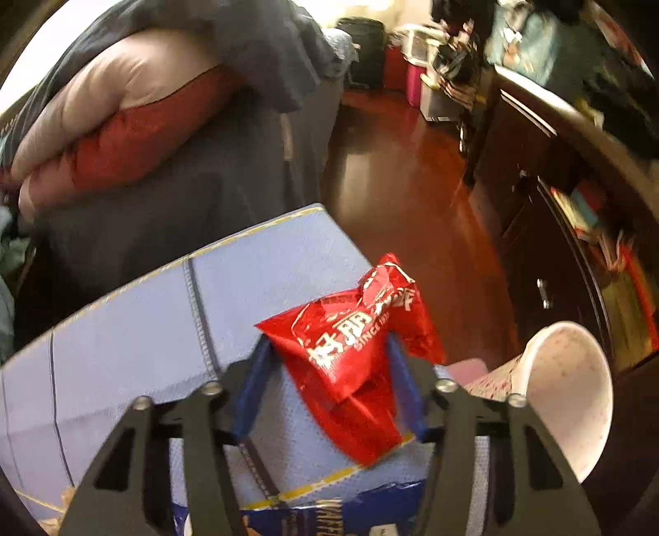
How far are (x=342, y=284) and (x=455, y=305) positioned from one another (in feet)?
2.27

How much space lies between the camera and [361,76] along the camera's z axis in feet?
5.84

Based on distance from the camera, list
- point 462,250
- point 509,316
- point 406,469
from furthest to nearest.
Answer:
point 462,250 > point 509,316 > point 406,469

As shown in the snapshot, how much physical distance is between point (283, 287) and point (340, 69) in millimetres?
1033

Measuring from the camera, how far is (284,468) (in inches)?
3.79

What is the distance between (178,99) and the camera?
142mm

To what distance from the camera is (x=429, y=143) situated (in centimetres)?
131.3

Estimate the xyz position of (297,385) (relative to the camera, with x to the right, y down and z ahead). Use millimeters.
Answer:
(-16, 54, 113)

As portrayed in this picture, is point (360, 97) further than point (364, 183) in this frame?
Yes

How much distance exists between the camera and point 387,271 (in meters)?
0.12

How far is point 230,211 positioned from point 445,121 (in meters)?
1.78

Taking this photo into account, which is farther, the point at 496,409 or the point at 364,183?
the point at 364,183

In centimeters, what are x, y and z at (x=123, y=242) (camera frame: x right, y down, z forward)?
(-26.9, -4.1, 24.6)

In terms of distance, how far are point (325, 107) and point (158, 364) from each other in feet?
2.68

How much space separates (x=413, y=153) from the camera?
122.2 centimetres

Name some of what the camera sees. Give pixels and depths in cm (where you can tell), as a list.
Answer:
- blue wrapper [329, 511]
- red snack wrapper [350, 351]: 10.4 cm
- blue-covered counter [136, 337]: 13.0 cm

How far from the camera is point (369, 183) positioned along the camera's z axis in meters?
1.04

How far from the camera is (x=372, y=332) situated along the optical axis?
0.11 metres
